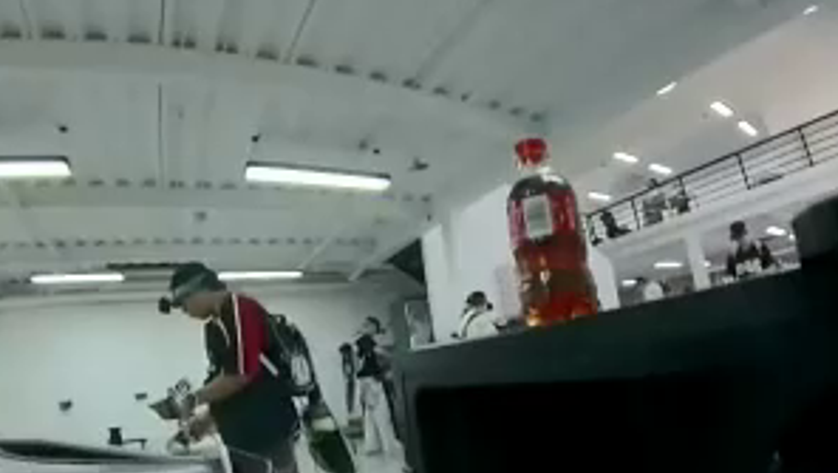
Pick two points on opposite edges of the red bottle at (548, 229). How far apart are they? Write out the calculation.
Real size: about 5.3 cm
Endpoints: (511, 237), (577, 223)
Apparent size = sqrt((577 - 511)^2 + (237 - 223)^2) = 67 px
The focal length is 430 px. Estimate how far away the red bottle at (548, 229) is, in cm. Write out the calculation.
Depth = focal length * real size / apparent size = 430 * 5.3 / 67 = 34.0 cm
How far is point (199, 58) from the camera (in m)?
2.004
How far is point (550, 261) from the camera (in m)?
0.322
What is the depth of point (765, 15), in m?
2.047
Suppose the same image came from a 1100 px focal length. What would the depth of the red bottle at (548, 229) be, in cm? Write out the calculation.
Depth = focal length * real size / apparent size = 1100 * 5.3 / 67 = 87.0 cm
